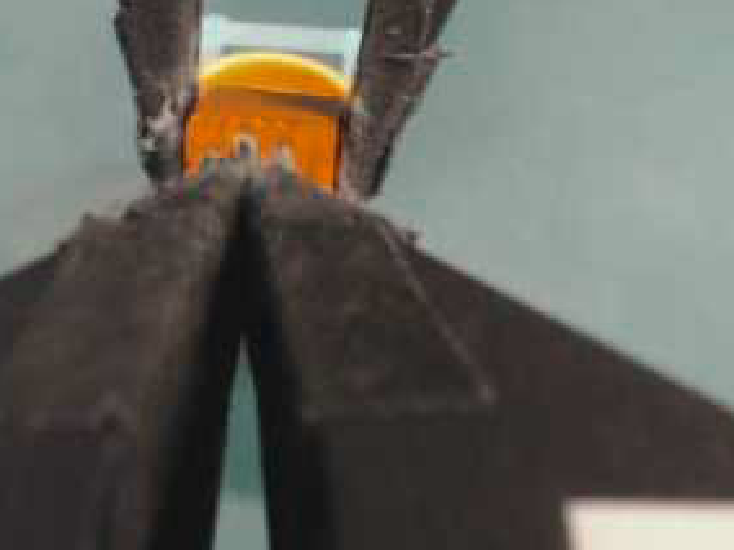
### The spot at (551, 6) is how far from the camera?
The camera is separated from the spot at (551, 6) by 21.7 inches.

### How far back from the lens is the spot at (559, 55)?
The camera depth at the spot at (559, 55) is 21.0 inches.

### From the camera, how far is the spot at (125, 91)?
Seen from the camera, the spot at (125, 91) lies at a depth of 19.9 inches.

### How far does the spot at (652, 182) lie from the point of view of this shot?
The camera sees the spot at (652, 182) at a depth of 19.4 inches.

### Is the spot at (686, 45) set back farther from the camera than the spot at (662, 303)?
yes

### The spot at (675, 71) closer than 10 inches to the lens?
no

